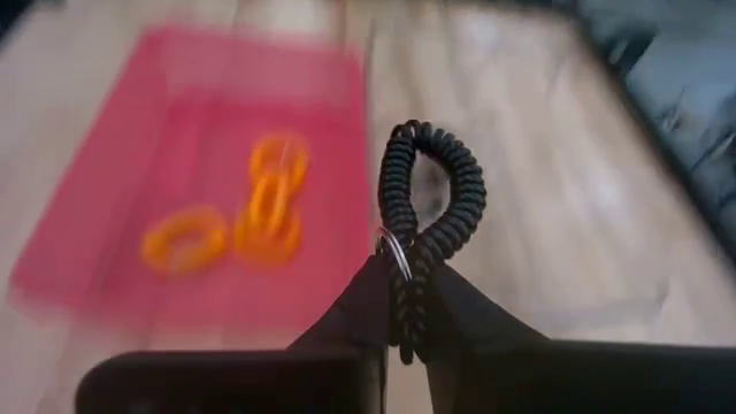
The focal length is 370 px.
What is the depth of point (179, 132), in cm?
33.1
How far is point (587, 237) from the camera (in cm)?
35.9
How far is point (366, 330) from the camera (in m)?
0.063
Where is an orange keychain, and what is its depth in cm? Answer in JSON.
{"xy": [198, 223], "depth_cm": 28.0}
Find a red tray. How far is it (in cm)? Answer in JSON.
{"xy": [213, 90], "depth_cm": 36.7}
